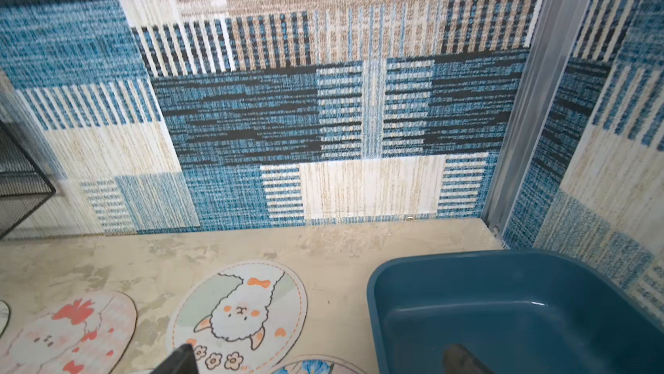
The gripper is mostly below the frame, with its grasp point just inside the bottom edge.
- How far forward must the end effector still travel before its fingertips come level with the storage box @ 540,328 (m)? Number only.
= 0.160
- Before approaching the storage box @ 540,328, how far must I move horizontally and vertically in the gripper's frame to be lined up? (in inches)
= 10.0 right / 6.5 down
